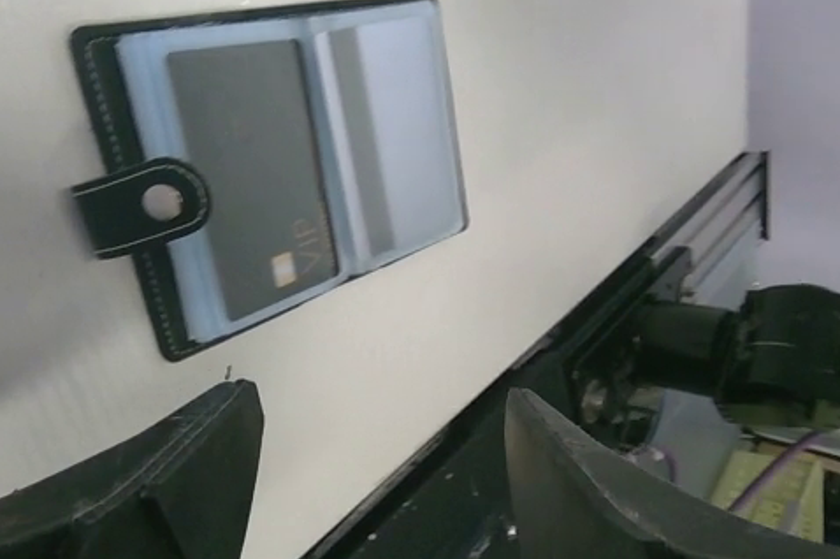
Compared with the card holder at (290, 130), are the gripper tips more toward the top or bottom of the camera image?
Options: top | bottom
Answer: bottom
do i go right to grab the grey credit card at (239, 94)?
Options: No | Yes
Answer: No
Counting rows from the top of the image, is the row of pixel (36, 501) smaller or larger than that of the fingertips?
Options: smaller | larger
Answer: larger
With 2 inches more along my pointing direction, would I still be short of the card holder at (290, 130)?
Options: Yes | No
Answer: Yes
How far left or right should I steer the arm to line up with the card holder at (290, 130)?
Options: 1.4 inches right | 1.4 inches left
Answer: 1.4 inches left
